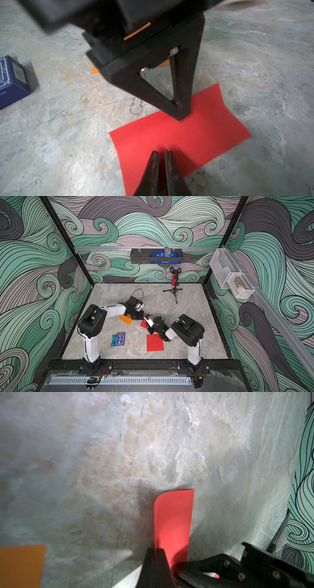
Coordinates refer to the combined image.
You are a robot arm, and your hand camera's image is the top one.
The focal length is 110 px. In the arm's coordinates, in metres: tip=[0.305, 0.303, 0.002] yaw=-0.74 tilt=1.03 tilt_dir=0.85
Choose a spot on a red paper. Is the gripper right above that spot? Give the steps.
Red paper: at (195, 135)
Spot straight below the gripper: (160, 159)
Gap right in the image: about 0.033 m
Gap up in the image: about 0.020 m
Image right, in the arm's axes = (cos(yaw), sin(yaw)) = (cos(-0.74), sin(-0.74)) = (0.738, -0.674)
Image up, in the arm's axes = (-sin(yaw), cos(yaw)) = (0.674, 0.738)
Move = gap right * image right + gap up * image up = 0.033 * (0.738, -0.674) + 0.020 * (0.674, 0.738) = (0.038, -0.007) m
Goal = tip + move = (0.305, 0.303) + (0.038, -0.007) = (0.343, 0.296) m
Distance to move = sqrt(0.038^2 + (-0.007)^2) = 0.039 m
Lined up (within 0.02 m)? 0.039 >= 0.02, so no
